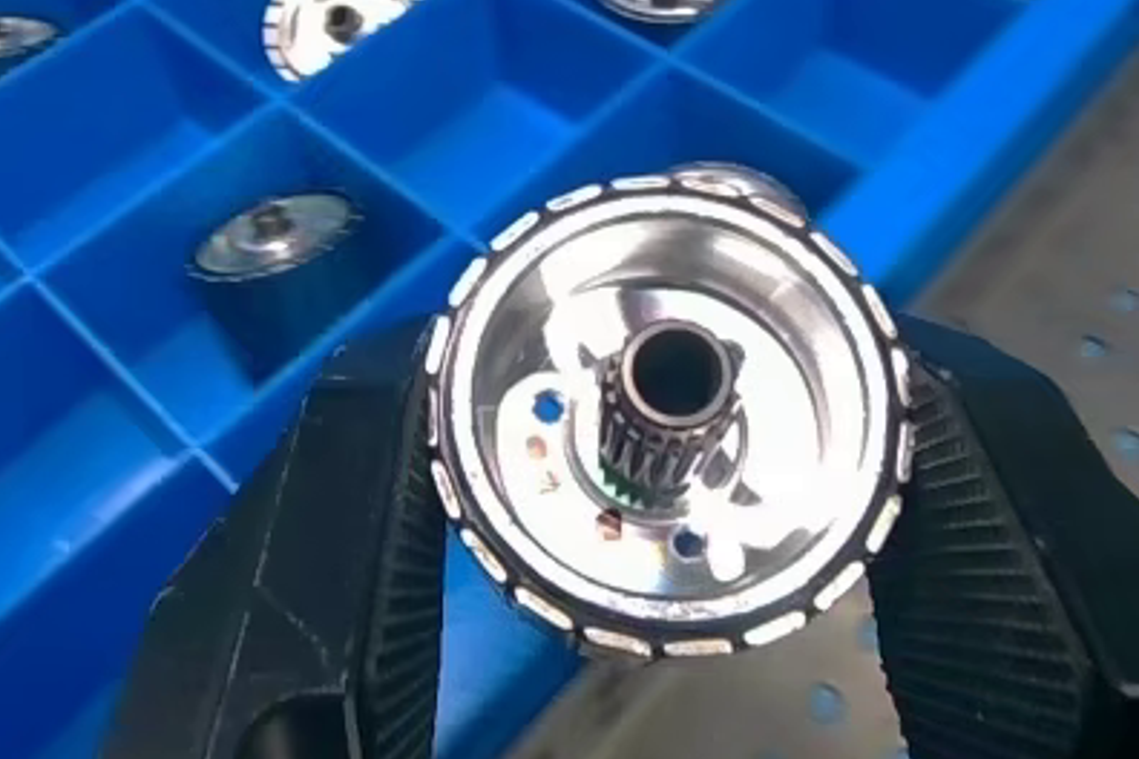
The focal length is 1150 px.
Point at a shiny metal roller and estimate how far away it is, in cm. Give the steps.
Pixel: (662, 409)
Edges: (651, 176), (687, 655)
Span in pixels = √((687 - 651)² + (655 - 176)²) = 480 px
Real span ≈ 3.6 cm
Depth = focal length × real span / span in pixels = 1150 × 3.6 / 480 = 8.6 cm
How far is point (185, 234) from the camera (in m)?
0.230
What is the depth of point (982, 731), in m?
0.069
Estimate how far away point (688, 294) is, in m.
0.090
